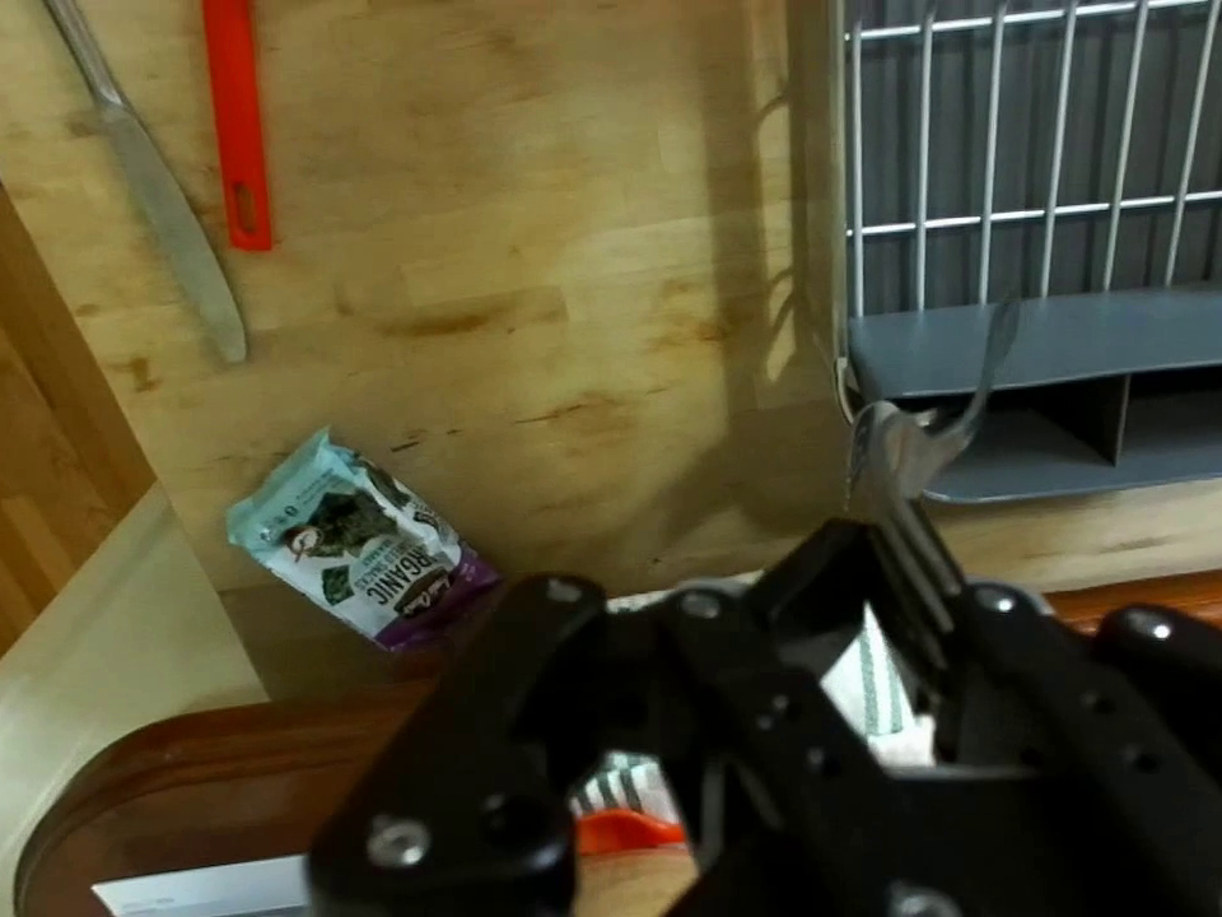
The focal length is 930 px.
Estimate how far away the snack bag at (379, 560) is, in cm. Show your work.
True size ~ 13.3 cm
Edge pixels: (269, 477), (456, 618)
Size in pixels = sqrt((456 - 269)**2 + (618 - 477)**2) = 234 px
Distance from the camera = focal length * true size / size in pixels = 930 * 13.3 / 234 = 52.9 cm
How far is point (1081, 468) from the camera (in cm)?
39.7
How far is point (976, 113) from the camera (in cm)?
41.9
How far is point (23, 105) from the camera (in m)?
0.446
